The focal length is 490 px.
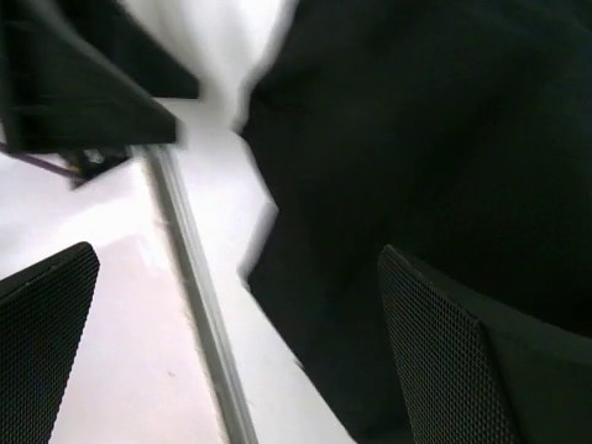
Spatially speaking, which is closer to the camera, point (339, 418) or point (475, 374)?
point (475, 374)

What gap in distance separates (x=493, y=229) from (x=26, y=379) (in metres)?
0.210

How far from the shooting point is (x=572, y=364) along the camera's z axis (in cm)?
6.6

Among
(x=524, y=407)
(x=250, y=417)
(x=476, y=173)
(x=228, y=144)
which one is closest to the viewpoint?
(x=524, y=407)

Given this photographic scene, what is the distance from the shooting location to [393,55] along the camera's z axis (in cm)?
25.0

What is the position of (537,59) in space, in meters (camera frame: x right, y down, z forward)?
(0.105, -0.071, 0.216)

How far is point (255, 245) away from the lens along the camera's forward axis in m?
0.355

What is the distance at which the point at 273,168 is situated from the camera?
30.4cm

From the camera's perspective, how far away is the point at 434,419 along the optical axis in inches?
4.34

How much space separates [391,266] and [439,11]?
0.151m

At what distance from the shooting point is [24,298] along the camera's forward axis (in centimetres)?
10.0

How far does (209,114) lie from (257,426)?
0.816ft

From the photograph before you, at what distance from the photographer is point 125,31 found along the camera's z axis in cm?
29.9

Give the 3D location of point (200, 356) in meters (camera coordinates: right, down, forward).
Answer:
(-0.081, 0.114, 0.410)

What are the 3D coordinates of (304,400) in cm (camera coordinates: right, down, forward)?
(0.6, 12.9, 35.7)

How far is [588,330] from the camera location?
0.228 m

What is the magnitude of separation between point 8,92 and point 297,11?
17.5cm

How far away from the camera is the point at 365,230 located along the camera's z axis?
0.912ft

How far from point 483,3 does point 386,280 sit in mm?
151

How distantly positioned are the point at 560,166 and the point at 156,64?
9.49 inches

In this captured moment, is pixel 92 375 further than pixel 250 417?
Yes

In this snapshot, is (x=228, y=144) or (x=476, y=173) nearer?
(x=476, y=173)

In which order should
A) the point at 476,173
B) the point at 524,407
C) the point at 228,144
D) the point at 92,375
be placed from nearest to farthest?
the point at 524,407, the point at 476,173, the point at 228,144, the point at 92,375
